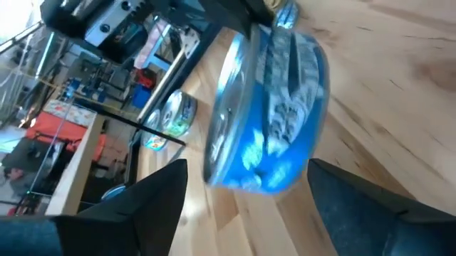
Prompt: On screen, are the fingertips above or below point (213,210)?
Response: Above.

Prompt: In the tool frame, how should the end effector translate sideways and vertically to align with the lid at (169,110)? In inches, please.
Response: 4.9 inches to the left / 2.4 inches down.

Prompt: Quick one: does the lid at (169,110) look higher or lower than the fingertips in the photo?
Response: Higher.

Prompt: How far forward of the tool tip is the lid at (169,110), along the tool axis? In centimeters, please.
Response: Around 33.2 centimeters.

